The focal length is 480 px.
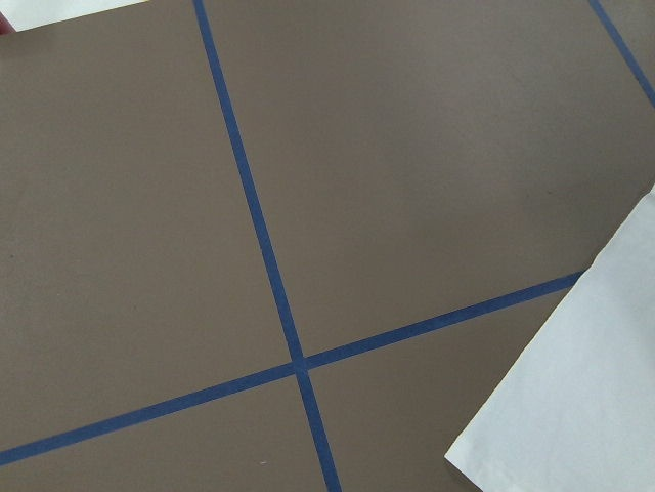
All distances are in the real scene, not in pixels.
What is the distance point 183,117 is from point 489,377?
1.156ft

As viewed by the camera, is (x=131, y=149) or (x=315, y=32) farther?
(x=315, y=32)

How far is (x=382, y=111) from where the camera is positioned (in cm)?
45.1

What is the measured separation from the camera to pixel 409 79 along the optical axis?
0.462 metres

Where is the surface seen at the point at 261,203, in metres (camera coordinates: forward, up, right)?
(0.420, 0.040, -0.059)

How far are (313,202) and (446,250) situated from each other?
0.403ft

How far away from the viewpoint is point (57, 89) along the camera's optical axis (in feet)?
1.482

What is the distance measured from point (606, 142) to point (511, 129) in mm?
89

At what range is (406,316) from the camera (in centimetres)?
39.1

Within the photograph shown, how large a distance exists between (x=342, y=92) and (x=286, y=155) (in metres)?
0.085

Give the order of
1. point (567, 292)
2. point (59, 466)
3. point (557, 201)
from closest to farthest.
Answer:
point (59, 466) < point (567, 292) < point (557, 201)

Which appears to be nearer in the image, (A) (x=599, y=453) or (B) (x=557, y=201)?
(A) (x=599, y=453)

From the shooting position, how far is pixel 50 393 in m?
0.368

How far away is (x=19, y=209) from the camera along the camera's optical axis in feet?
1.358

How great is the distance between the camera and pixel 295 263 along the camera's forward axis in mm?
403

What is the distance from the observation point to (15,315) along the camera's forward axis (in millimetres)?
386

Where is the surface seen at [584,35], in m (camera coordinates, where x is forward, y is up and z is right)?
(0.483, 0.217, 0.262)

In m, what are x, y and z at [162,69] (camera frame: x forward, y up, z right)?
(0.461, 0.174, -0.161)

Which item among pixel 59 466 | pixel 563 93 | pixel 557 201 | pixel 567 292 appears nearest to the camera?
pixel 59 466

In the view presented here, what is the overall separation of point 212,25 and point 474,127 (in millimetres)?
279

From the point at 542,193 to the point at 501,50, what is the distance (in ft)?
0.513

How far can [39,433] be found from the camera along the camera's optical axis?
0.359 metres

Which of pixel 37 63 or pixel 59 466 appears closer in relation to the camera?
pixel 59 466
